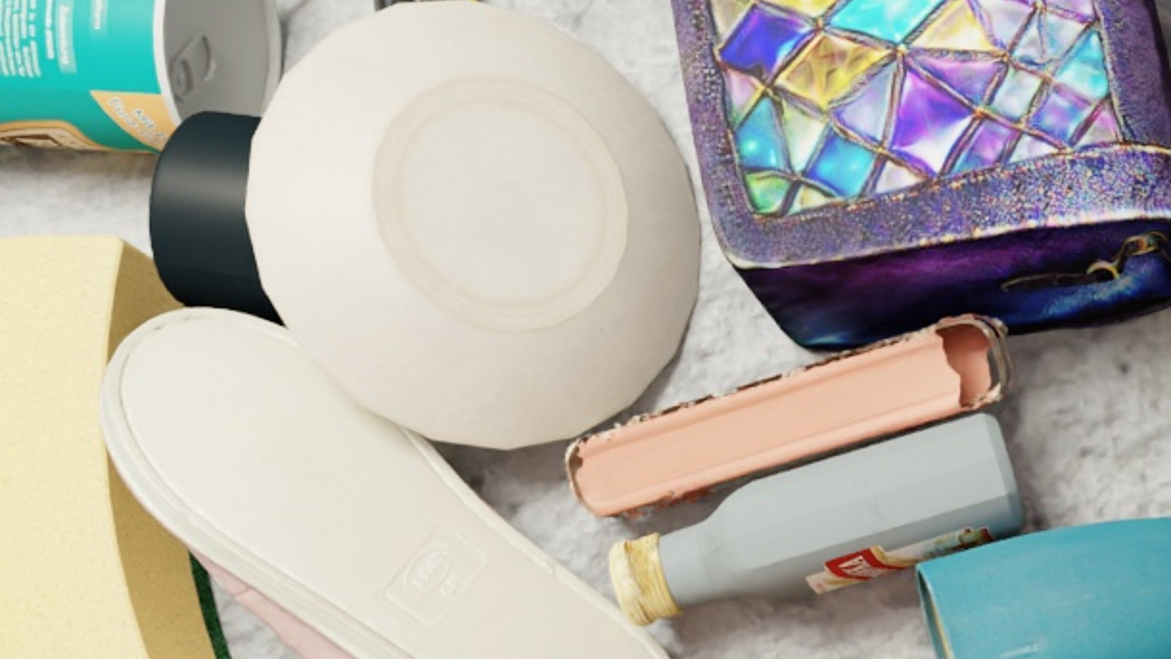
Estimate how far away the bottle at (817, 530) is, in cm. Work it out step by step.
Edge pixels: (614, 590), (1014, 467)
Physical size ≈ 16.5 cm
Size in pixels = √((1014 - 614)² + (590 - 467)²) = 418 px
Focal length ≈ 1760 px
Distance from the camera = focal length · physical size / size in pixels = 1760 · 16.5 / 418 = 69.5 cm
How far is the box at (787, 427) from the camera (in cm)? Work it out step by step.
Edge pixels: (570, 487), (1007, 351)
Physical size ≈ 18.2 cm
Size in pixels = √((1007 - 570)² + (487 - 351)²) = 458 px
Distance from the camera = focal length · physical size / size in pixels = 1760 · 18.2 / 458 = 69.9 cm
